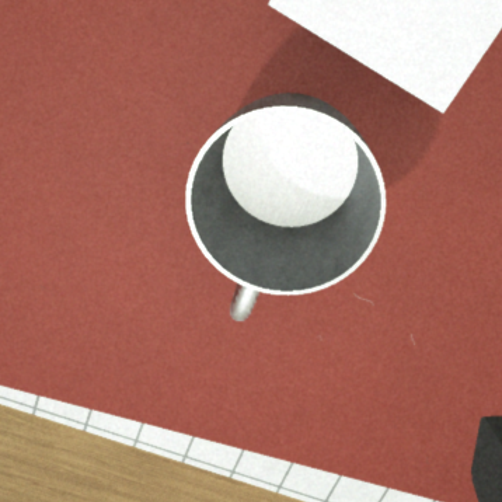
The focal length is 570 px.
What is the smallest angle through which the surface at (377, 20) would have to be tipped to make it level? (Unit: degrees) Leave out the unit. 0
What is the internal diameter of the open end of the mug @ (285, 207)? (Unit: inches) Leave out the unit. 3.3
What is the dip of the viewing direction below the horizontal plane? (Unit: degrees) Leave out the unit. 65
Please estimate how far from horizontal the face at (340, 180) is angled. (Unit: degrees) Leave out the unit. 0
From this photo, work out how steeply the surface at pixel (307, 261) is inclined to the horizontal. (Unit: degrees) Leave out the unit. 87
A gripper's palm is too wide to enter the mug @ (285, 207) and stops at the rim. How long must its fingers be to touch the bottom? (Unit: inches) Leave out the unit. 2.7
